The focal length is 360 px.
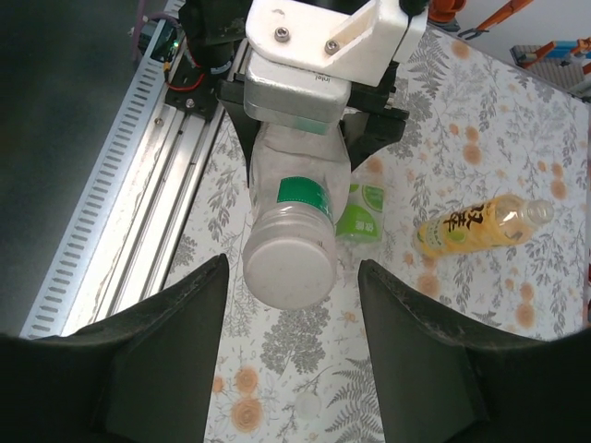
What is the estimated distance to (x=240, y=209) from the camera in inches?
20.21

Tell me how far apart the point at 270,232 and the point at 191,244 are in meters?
0.36

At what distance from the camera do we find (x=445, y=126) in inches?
25.58

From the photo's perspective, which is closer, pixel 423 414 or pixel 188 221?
pixel 423 414

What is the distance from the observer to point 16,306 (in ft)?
1.37

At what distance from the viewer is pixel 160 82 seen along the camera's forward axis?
1.701 ft

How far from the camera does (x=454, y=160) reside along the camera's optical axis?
0.64 metres

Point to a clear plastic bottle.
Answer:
[277, 166]

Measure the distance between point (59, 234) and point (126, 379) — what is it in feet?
1.52

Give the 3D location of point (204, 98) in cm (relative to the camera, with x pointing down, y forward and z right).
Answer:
(-17.6, 52.4, -13.4)

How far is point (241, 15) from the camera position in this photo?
42.3 centimetres

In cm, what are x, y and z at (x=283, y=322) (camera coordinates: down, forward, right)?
(14.0, 49.7, -2.0)

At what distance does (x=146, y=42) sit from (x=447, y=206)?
1.766ft

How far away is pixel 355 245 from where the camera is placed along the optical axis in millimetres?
552

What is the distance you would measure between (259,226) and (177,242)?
1.172 feet

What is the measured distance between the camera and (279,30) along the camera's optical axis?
0.14 meters

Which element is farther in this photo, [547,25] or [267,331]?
[547,25]

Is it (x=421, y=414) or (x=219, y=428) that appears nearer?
(x=421, y=414)
